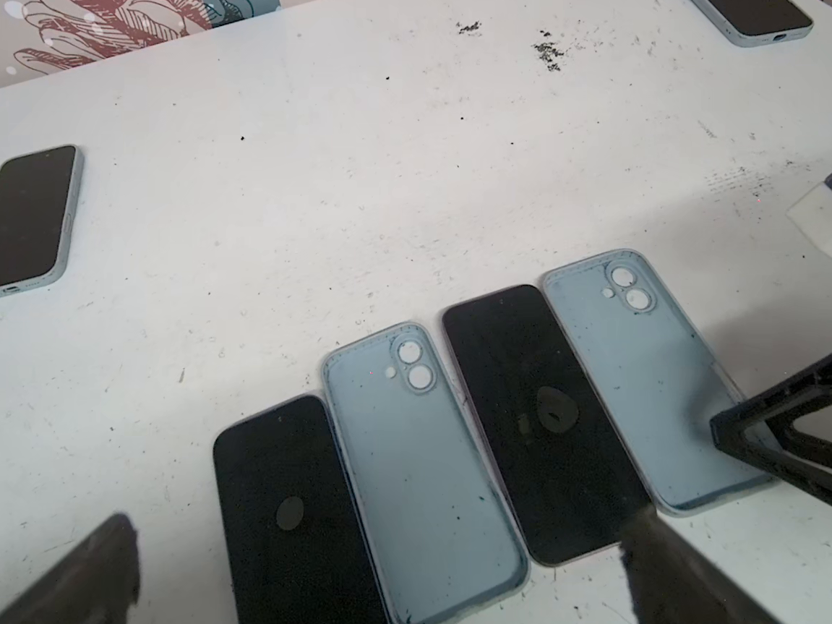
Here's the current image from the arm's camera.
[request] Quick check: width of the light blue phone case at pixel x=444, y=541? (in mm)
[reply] approximately 73 millimeters
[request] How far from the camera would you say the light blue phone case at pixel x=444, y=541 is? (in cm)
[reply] approximately 26.0 centimeters
